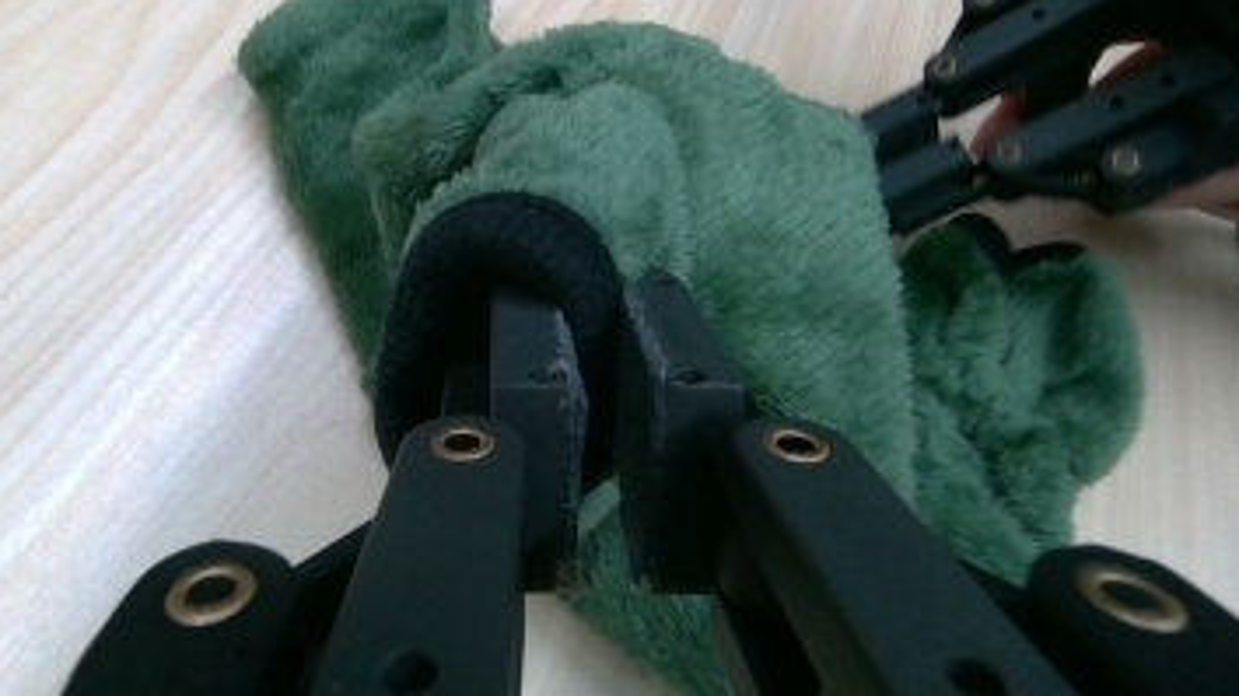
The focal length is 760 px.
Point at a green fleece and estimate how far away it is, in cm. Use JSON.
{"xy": [953, 354], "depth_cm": 20.0}
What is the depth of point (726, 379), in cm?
7.7
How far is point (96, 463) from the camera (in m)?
0.162
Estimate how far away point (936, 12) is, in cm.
31.8
